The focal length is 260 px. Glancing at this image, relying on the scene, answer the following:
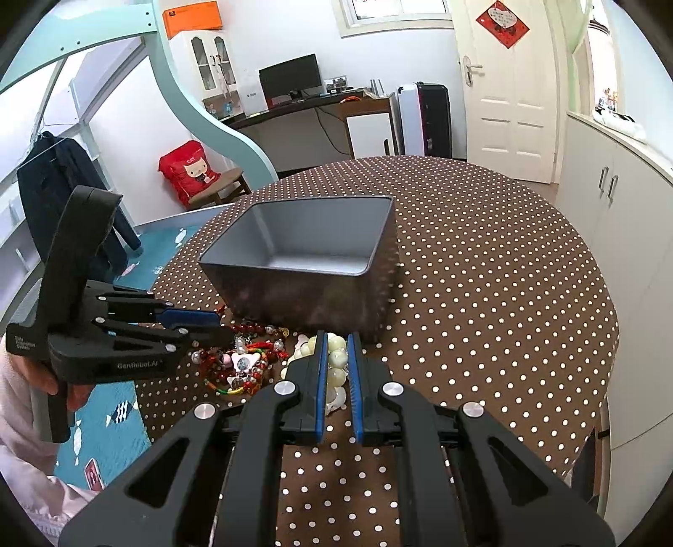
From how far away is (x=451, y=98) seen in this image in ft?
5.023

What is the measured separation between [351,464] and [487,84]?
7.228ft

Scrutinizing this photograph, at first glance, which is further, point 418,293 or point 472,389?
point 418,293

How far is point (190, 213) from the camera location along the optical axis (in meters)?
1.068

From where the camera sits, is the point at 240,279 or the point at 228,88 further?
the point at 228,88

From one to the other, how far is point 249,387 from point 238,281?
0.263 ft

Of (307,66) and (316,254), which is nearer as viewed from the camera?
(316,254)

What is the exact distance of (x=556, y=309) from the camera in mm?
158

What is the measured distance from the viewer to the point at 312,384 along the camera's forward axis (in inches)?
3.38

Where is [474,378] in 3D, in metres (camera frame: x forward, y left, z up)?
(0.144, -0.091, -0.069)

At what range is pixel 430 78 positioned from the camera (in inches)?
57.84

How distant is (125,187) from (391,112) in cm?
174.6

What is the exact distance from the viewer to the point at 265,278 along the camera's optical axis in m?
0.174

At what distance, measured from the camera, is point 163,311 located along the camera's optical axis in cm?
18.3

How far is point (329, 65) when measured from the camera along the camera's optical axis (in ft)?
5.180

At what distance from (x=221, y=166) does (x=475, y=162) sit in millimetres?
2075

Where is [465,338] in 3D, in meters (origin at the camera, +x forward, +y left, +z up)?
(0.169, -0.094, -0.046)
